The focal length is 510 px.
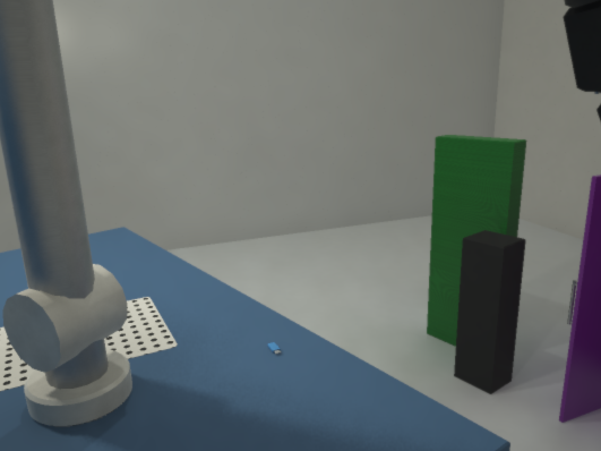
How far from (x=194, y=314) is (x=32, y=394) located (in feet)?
1.000

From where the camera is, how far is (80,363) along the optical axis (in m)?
0.570

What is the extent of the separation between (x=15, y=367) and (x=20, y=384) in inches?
2.03

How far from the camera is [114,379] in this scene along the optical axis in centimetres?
59.1

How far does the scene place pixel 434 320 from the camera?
231.1 cm

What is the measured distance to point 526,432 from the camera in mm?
1720

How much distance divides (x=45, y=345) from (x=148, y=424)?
0.145 meters

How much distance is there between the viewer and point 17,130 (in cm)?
48.9

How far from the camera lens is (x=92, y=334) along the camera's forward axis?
1.856 ft

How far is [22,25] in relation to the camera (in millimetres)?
467

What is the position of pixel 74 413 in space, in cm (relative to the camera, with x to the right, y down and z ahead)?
(-25.6, 21.2, 55.4)

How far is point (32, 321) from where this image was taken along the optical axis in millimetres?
533

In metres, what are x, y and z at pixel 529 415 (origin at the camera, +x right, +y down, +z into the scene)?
(0.773, 0.651, 1.804)

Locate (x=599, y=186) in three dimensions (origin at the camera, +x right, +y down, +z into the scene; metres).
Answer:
(0.851, -0.110, 1.545)

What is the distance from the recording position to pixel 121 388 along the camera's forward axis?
593mm
